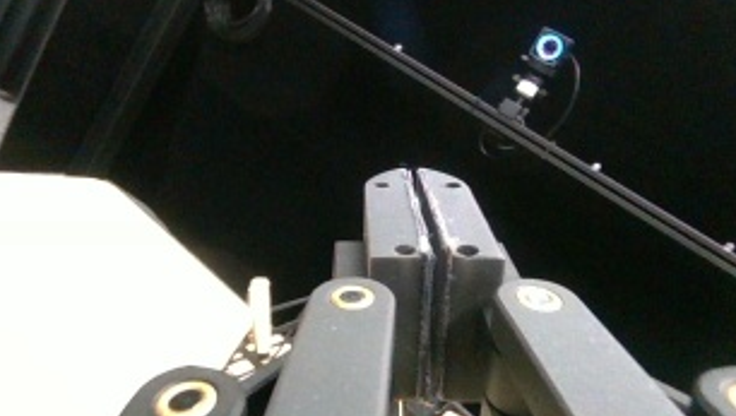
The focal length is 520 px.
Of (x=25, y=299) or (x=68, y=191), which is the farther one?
(x=68, y=191)

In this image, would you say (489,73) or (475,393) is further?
(489,73)

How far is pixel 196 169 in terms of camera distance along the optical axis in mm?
1643

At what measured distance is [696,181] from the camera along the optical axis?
1132mm

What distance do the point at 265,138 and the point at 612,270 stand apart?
99.3 centimetres

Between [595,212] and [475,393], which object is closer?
[475,393]

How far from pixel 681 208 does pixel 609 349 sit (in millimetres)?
1268

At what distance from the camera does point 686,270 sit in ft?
3.772

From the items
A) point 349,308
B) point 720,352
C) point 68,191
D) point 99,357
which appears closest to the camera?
point 349,308

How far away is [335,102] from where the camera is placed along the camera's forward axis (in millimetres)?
1453

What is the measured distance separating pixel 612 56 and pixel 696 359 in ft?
2.290

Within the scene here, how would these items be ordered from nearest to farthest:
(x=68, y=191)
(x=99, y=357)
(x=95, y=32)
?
(x=99, y=357) < (x=68, y=191) < (x=95, y=32)

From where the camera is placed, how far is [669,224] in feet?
3.636

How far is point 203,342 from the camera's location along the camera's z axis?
0.489m

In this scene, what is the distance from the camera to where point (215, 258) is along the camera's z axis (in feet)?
5.401

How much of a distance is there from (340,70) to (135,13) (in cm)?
62.1

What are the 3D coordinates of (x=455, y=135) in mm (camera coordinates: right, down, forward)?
(223, -185, 1324)

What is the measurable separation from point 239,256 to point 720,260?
124.1 cm

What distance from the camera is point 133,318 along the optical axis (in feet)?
1.508

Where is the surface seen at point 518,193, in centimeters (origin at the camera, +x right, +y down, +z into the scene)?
(36.6, -3.6, 127.5)

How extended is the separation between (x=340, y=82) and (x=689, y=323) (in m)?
1.028

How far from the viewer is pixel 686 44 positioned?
3.688 ft

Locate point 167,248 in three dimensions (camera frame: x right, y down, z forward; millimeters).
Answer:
(-228, 46, 596)
